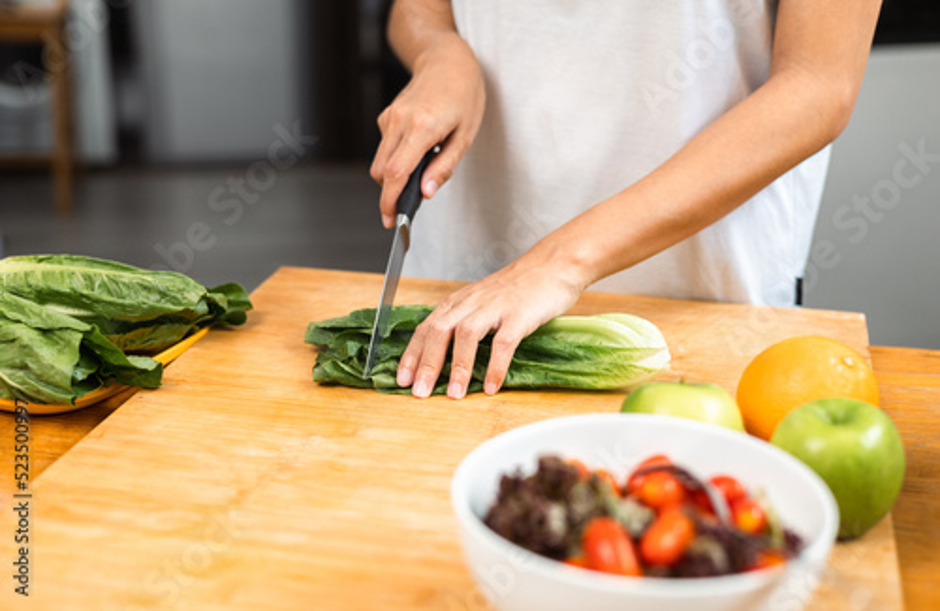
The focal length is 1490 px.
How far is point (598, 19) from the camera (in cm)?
130.9
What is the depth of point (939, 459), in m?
0.991
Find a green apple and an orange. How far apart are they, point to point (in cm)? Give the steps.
Green apple: at (848, 457), depth ≈ 85.5 cm
Orange: at (799, 380), depth ≈ 96.9 cm
Gap in the image plane ≈ 3.9 cm
Depth gap = 96.9 − 85.5 = 11.4 cm
Total distance = √(gap in the image plane² + depth gap²) = √(3.9² + 11.4²) = 12.0 cm
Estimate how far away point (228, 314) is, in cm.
118.3
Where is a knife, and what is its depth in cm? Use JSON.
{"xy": [397, 256], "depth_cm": 112.5}
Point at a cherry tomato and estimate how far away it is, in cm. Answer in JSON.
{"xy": [610, 548], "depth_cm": 72.8}
